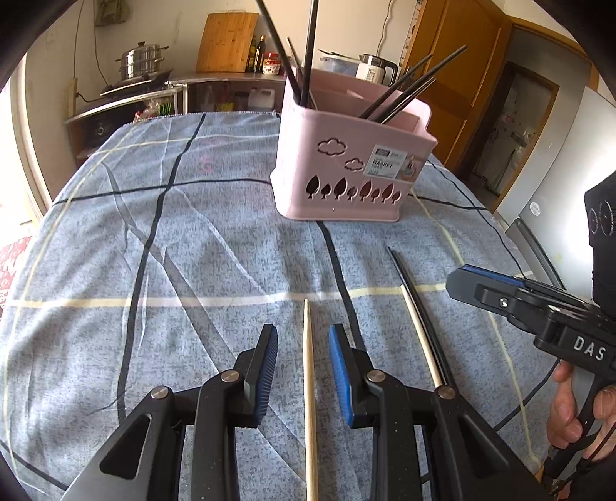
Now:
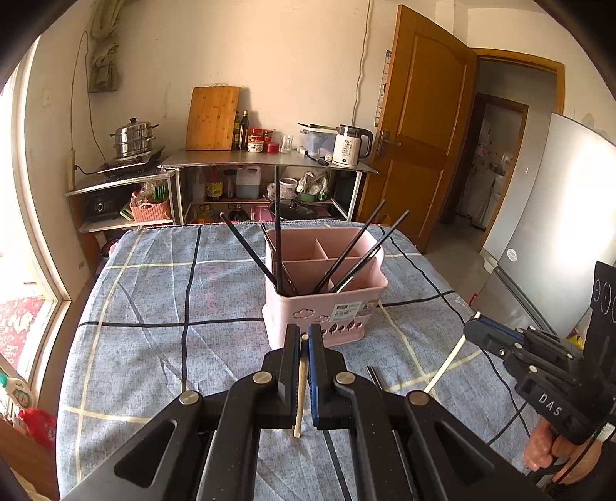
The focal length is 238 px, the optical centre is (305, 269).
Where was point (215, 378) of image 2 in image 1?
[192, 239]
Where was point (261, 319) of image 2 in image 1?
[268, 182]
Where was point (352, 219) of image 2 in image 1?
hidden
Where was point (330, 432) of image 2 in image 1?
[363, 333]
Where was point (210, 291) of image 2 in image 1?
[206, 154]
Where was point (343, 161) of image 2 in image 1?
hidden
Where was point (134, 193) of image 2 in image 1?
[137, 113]
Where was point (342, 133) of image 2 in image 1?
[365, 62]
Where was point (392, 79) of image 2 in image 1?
[422, 24]
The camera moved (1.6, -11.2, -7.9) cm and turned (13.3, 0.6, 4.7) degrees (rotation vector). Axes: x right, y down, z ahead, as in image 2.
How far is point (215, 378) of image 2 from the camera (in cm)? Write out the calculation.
In image 1: (192, 239)
Lens distortion: too large to triangulate
Estimated depth ≈ 26.3 cm
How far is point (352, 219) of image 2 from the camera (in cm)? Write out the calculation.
In image 1: hidden, so can't triangulate
Estimated depth ≈ 158.3 cm
